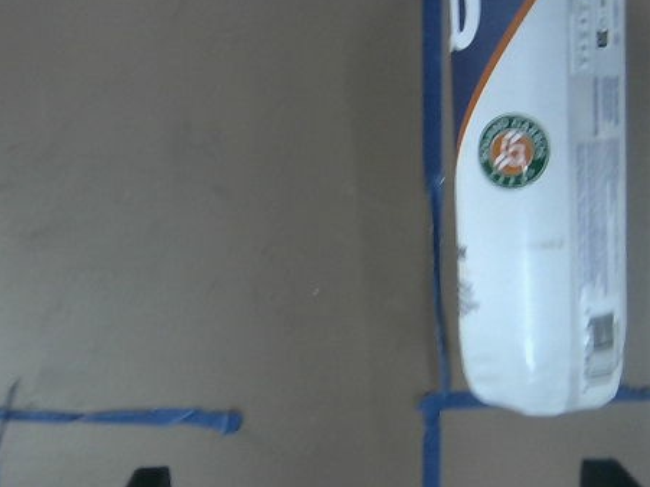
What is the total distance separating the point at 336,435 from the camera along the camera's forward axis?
1.196 ft

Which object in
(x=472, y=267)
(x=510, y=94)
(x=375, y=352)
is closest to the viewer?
(x=510, y=94)

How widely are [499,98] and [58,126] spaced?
0.697ft

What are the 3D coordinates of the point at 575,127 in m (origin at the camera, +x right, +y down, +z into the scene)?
(0.105, -0.049, 0.281)

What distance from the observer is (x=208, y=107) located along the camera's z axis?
33.4cm

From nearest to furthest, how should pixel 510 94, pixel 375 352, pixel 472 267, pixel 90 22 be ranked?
pixel 510 94
pixel 472 267
pixel 90 22
pixel 375 352

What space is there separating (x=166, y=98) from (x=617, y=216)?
219 millimetres

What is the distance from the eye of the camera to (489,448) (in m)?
0.370

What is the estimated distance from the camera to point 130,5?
32.5cm

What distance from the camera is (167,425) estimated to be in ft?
1.178

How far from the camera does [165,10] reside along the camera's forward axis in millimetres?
326

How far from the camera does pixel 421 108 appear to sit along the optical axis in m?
0.340

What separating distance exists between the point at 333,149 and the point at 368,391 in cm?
13.1

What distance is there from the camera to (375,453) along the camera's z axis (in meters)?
0.367

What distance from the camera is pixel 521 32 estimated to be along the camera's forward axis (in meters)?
0.273

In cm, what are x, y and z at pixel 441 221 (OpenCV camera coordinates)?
(6.1, -1.2, 34.9)

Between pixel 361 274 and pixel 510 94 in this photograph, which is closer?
pixel 510 94

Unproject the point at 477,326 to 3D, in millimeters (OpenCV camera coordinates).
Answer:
(70, 38, 307)

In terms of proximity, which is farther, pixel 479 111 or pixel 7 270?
pixel 7 270

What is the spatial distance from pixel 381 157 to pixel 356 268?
0.194ft

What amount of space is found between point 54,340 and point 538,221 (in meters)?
0.248

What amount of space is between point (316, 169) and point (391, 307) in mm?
83

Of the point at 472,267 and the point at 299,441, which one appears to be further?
the point at 299,441
